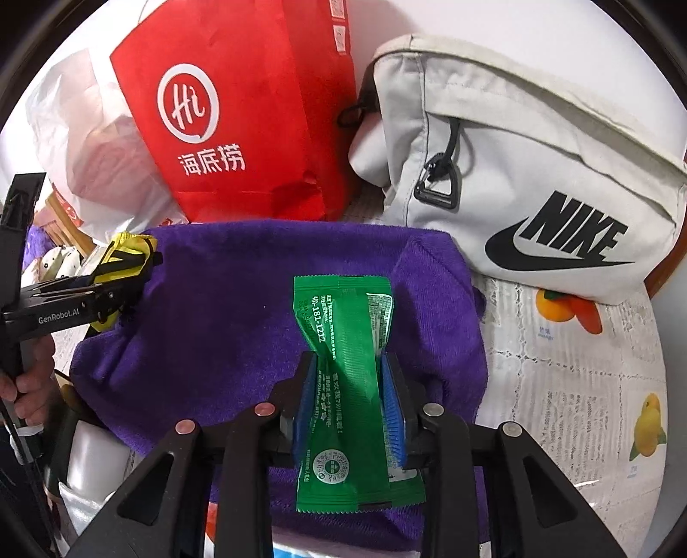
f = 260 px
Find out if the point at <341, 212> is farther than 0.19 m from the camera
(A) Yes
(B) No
(A)
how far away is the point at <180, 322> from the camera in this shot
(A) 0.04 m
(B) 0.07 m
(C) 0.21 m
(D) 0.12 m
(C)
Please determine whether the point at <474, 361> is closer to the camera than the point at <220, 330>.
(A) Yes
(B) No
(A)
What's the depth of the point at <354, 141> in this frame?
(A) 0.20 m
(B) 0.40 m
(A)
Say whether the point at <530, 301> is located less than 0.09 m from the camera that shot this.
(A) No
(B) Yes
(A)
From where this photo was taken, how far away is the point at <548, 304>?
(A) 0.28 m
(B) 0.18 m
(B)
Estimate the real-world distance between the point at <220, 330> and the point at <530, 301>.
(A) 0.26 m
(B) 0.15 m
(A)
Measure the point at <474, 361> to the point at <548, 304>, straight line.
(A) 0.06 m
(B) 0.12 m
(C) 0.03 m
(B)
